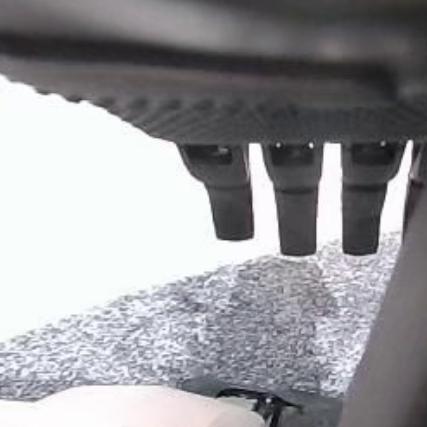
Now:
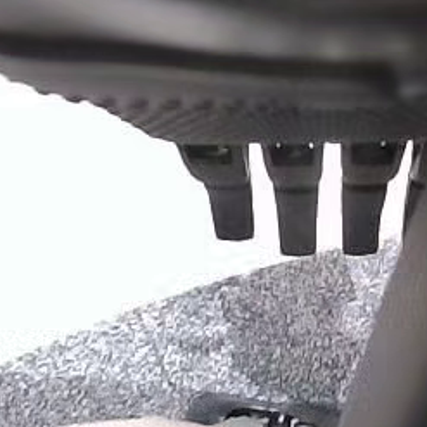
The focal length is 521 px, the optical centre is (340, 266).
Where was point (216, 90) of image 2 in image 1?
on the gripper
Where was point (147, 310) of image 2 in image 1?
[139, 296]
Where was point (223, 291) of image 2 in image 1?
[213, 280]
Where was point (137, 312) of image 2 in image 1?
[129, 298]
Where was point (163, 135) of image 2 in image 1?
on the gripper
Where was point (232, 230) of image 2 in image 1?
on the gripper
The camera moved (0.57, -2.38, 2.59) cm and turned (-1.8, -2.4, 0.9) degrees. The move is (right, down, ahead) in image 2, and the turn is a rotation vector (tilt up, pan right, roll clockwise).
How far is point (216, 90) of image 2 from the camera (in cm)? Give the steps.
Same point in image 1: it moves with the camera, so can't triangulate
Depth by eye ≈ 6.2 cm
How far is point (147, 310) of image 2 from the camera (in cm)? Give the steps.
Same point in image 1: (139, 296)
Lens distortion: small
Corrected for the turn = (139, 296) rotated by (1.8, 2.4, -0.9) degrees = (164, 282)
Parallax in y = 282 - 310 = -28 px
Pixels from centre = 282 - 266 = 16 px
Depth = (focal length * move down - pixels from centre * move ahead) / parallax = (521 * (-2.38) - 16 * 2.59) / (-28) = (-1239.98 - 41.44) / (-28) = -1281.42 / (-28) = 45.8 cm
